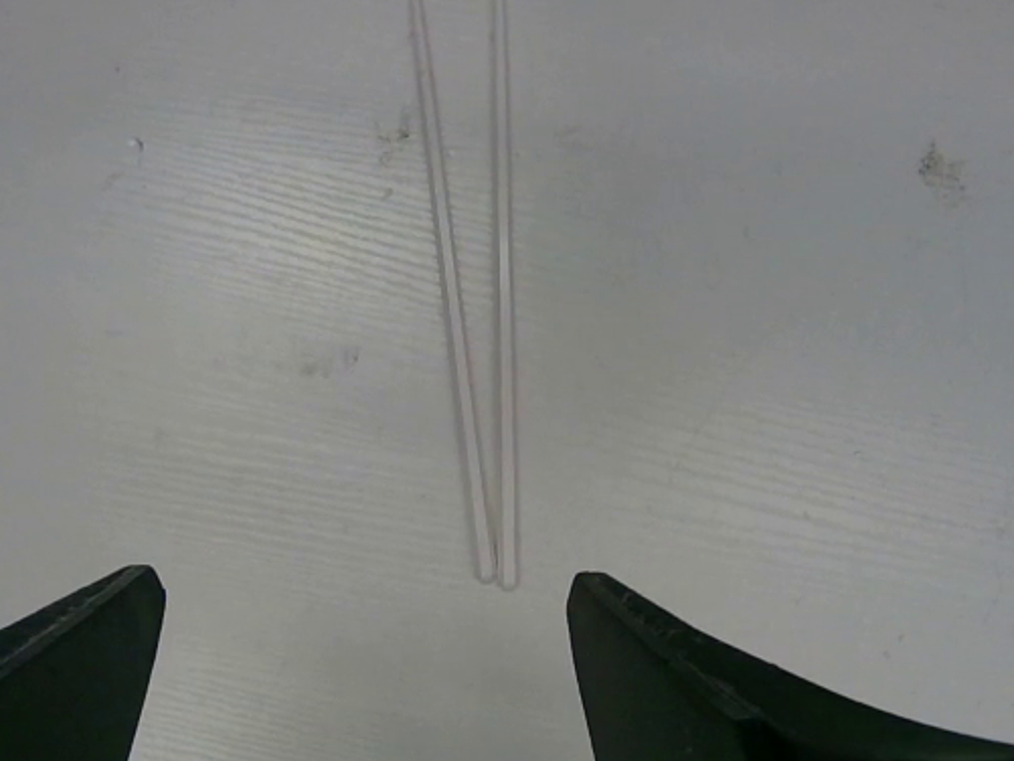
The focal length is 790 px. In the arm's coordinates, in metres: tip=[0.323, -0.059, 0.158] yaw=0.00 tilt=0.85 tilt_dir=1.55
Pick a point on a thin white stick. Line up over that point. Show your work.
Thin white stick: at (470, 448)
Going straight down, the gripper lands at: (369, 530)
Error right in the image ≈ 0.037 m
Error up in the image ≈ 0.029 m
Image right, in the arm's axes = (cos(yaw), sin(yaw)) = (cos(0.00), sin(0.00)) = (1.000, 0.000)
Image up, in the arm's axes = (-sin(yaw), cos(yaw)) = (0.000, 1.000)
Move = error right * image right + error up * image up = 0.037 * (1.000, 0.000) + 0.029 * (0.000, 1.000) = (0.037, 0.029) m
Target = tip + move = (0.323, -0.059) + (0.037, 0.029) = (0.360, -0.030) m
Distance to move = sqrt(0.037^2 + 0.029^2) = 0.047 m
Lined up before moving (within 0.02 m)? 0.047 >= 0.02, so no
